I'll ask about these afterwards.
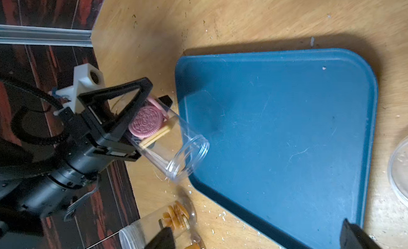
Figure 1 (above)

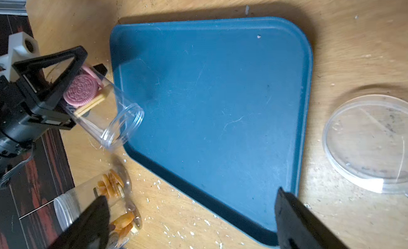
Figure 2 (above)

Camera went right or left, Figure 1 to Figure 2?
right
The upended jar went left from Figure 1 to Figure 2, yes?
yes
